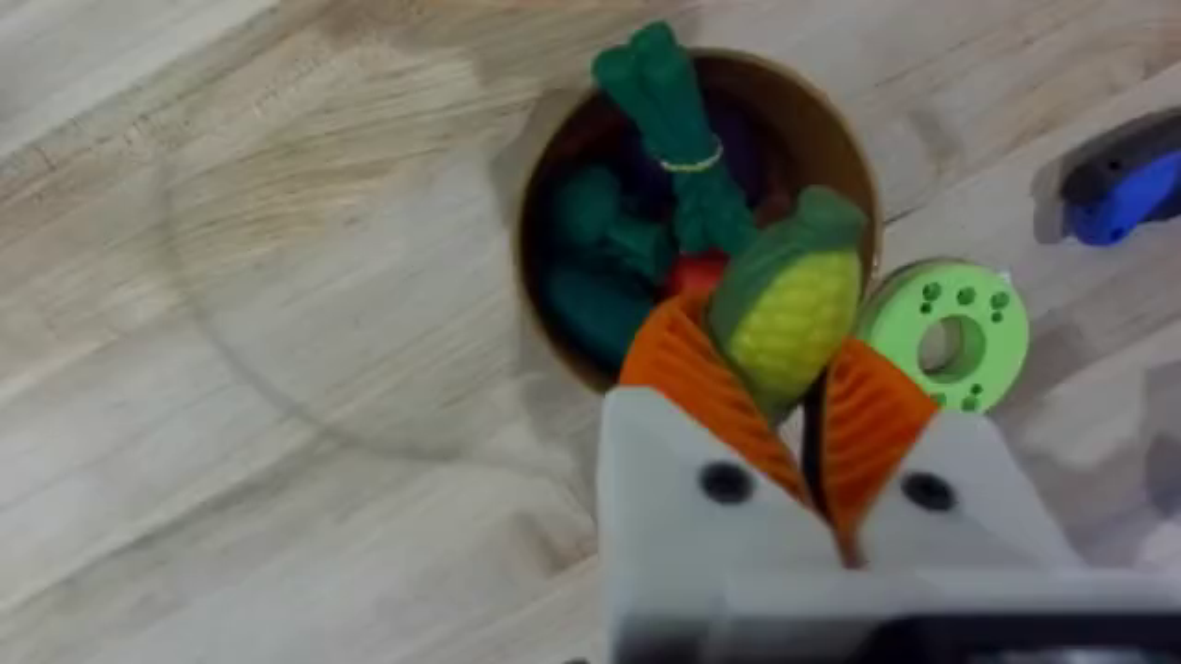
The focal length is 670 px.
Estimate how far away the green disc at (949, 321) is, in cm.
35.8
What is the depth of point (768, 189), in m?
0.309
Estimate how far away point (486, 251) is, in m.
0.346
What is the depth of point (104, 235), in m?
0.332
